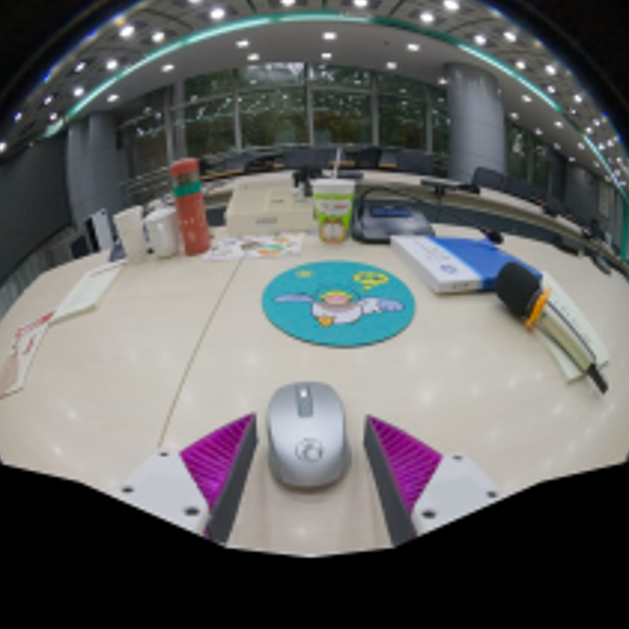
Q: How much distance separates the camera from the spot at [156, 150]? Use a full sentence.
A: The picture puts the spot at [156, 150] at a depth of 368.6 centimeters.
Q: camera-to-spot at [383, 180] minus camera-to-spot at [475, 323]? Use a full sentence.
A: Behind the spot at [475, 323], at a greater camera distance, sits the spot at [383, 180], by 122.1 centimeters.
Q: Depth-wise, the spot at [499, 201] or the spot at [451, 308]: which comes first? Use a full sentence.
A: Looking at the spot at [499, 201] and the spot at [451, 308], the camera sits closer to the spot at [451, 308].
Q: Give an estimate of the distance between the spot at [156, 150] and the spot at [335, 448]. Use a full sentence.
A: A straight line from the spot at [156, 150] to the spot at [335, 448] would be 584.7 centimeters long.
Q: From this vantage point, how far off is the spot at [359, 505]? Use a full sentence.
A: The distance from the camera to the spot at [359, 505] is 14.8 centimeters.
